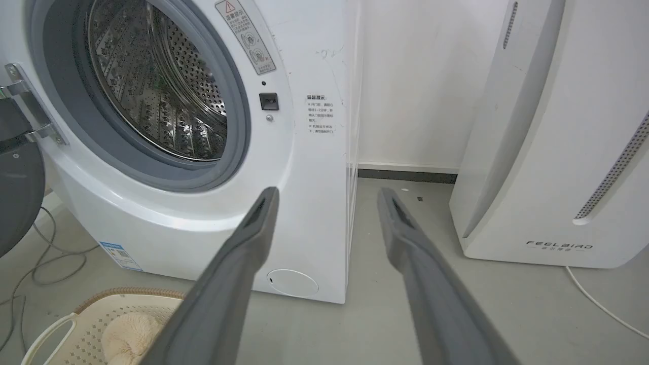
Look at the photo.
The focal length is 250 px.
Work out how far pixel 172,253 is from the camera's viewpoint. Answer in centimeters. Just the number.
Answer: 54.9
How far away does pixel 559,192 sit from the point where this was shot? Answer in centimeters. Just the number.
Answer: 46.6
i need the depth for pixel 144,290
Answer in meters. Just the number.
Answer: 0.464
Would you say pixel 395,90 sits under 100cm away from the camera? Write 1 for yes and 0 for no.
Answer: 1
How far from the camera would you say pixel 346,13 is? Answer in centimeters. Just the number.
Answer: 23.1
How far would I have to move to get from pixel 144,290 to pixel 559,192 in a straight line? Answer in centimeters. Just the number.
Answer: 81.9
